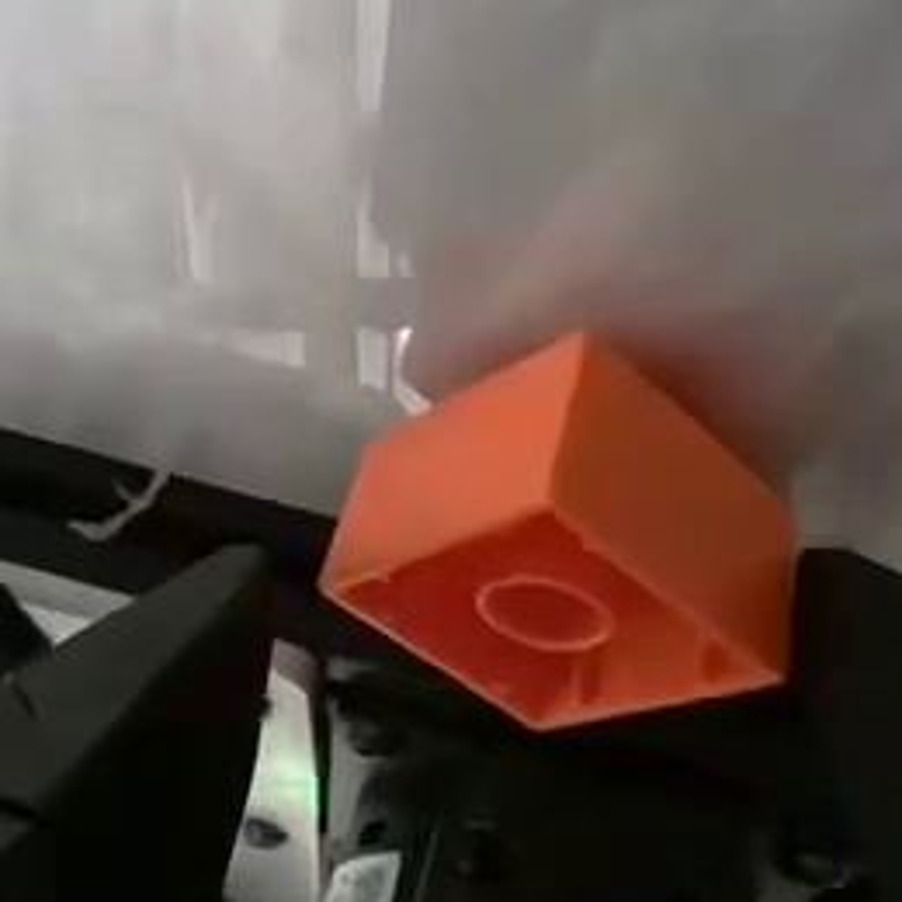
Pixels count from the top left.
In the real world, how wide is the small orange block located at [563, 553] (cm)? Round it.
4 cm
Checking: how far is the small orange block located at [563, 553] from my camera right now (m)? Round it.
0.10 m
